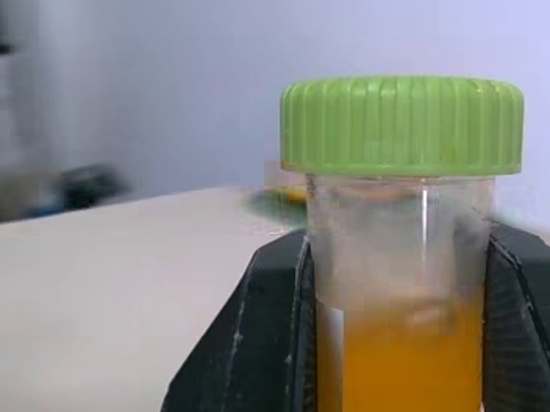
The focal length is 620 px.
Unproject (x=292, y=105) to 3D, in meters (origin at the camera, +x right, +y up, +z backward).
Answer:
(0.002, 0.013, -0.081)

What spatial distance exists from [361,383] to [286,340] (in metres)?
0.020

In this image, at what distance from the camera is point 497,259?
80 mm

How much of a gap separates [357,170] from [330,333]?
23 mm

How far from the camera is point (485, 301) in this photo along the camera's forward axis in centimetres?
8.4

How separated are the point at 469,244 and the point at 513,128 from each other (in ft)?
0.053

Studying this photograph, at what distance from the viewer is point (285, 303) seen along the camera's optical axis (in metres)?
0.075

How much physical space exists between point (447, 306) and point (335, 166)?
0.023 m

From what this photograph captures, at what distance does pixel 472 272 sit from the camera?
80 mm

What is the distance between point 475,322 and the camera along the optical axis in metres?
0.082

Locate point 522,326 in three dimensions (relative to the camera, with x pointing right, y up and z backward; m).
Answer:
(0.028, -0.014, -0.068)

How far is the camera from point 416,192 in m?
0.076

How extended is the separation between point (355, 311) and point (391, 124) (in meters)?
0.025

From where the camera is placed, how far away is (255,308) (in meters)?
0.074

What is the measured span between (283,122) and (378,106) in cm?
1.6

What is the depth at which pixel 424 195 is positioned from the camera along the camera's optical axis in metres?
0.076

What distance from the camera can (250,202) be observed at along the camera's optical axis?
81.1 centimetres

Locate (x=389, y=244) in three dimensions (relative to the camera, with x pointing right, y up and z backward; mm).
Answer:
(15, -5, -77)
